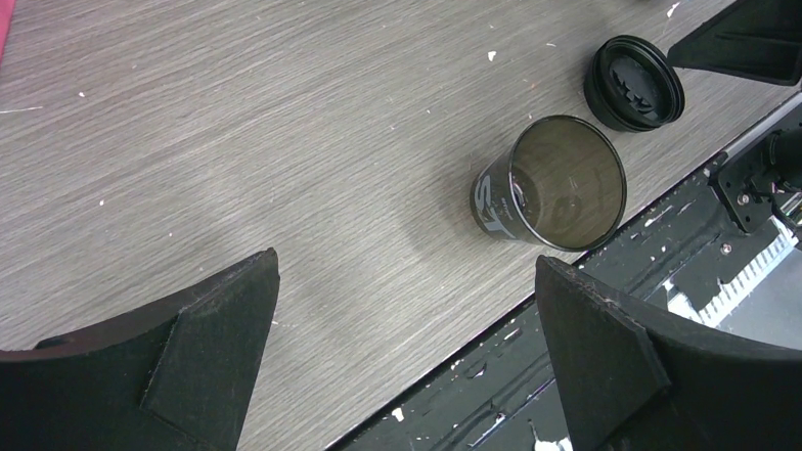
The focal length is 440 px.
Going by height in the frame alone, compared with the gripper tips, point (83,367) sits lower.
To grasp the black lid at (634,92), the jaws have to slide right.
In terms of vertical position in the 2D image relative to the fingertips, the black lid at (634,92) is further up.
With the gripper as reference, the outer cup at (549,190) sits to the right.
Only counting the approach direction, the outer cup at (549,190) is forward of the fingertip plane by 155 mm.
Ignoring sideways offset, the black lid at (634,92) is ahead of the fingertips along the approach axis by 260 mm.
